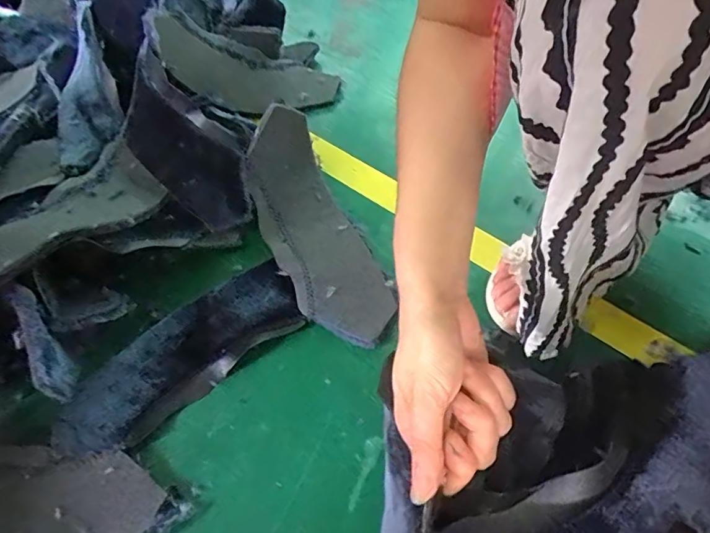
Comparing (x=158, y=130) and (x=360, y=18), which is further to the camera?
(x=360, y=18)

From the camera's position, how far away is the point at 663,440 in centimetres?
28.5

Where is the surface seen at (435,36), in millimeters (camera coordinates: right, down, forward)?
(59, -168, 350)

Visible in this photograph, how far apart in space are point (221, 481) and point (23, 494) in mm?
176

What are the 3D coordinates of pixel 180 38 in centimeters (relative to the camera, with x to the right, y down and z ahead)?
(-22.1, -28.9, 60.6)

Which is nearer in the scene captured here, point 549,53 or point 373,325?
point 549,53

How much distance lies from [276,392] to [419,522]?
24.6cm

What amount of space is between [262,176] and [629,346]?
446 millimetres

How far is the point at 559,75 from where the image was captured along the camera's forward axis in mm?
214

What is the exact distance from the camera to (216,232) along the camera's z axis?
22.35 inches

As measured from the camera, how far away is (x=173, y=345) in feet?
1.680

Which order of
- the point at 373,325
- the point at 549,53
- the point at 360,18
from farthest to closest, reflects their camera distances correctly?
the point at 360,18 → the point at 373,325 → the point at 549,53

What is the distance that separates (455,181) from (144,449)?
37.8 cm

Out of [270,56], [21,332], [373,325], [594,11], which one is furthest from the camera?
[270,56]

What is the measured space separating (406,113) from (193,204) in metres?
0.309

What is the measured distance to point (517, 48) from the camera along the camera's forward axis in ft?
0.780

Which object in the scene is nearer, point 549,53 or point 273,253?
point 549,53

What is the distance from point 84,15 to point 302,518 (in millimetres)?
711

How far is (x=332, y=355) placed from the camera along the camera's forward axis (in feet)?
1.666

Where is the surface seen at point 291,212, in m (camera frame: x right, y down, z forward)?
(-0.079, -0.067, 0.594)

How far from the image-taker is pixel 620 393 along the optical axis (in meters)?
0.353

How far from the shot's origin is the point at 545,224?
28.5cm

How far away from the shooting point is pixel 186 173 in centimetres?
55.7
